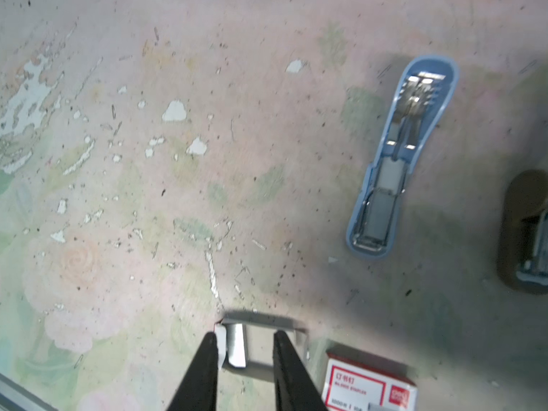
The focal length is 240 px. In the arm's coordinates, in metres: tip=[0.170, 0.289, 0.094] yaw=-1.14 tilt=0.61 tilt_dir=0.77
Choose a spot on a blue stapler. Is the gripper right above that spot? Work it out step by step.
Blue stapler: at (402, 155)
Where the gripper would land: (265, 293)
Offset right in the picture ≈ 0.088 m
Offset up in the picture ≈ 0.085 m
Picture right, in the arm's axes = (cos(yaw), sin(yaw)) = (cos(-1.14), sin(-1.14)) = (0.418, -0.909)
Picture up, in the arm's axes = (-sin(yaw), cos(yaw)) = (0.909, 0.418)
Move = offset right × picture right + offset up × picture up = 0.088 × (0.418, -0.909) + 0.085 × (0.909, 0.418) = (0.114, -0.044) m
Target = tip + move = (0.170, 0.289) + (0.114, -0.044) = (0.284, 0.245) m
Distance to move = √(0.114² + (-0.044)²) = 0.122 m
Lined up (within 0.02 m)? 0.122 ≥ 0.02, so no
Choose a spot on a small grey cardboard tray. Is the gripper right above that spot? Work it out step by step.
Small grey cardboard tray: at (264, 322)
Where the gripper would land: (265, 293)
Offset right in the picture ≈ -0.001 m
Offset up in the picture ≈ -0.018 m
Picture right, in the arm's axes = (cos(yaw), sin(yaw)) = (cos(-1.14), sin(-1.14)) = (0.418, -0.909)
Picture up, in the arm's axes = (-sin(yaw), cos(yaw)) = (0.909, 0.418)
Move = offset right × picture right + offset up × picture up = -0.001 × (0.418, -0.909) + (-0.018) × (0.909, 0.418) = (-0.017, -0.007) m
Target = tip + move = (0.170, 0.289) + (-0.017, -0.007) = (0.153, 0.282) m
Distance to move = √((-0.017)² + (-0.007)²) = 0.018 m
Lined up (within 0.02 m)? 0.018 < 0.02, so yes
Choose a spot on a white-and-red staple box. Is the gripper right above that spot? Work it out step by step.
White-and-red staple box: at (373, 384)
Where the gripper would land: (265, 293)
Offset right in the picture ≈ 0.066 m
Offset up in the picture ≈ -0.046 m
Picture right, in the arm's axes = (cos(yaw), sin(yaw)) = (cos(-1.14), sin(-1.14)) = (0.418, -0.909)
Picture up, in the arm's axes = (-sin(yaw), cos(yaw)) = (0.909, 0.418)
Move = offset right × picture right + offset up × picture up = 0.066 × (0.418, -0.909) + (-0.046) × (0.909, 0.418) = (-0.014, -0.079) m
Target = tip + move = (0.170, 0.289) + (-0.014, -0.079) = (0.156, 0.210) m
Distance to move = √((-0.014)² + (-0.079)²) = 0.080 m
Lined up (within 0.02 m)? 0.080 ≥ 0.02, so no
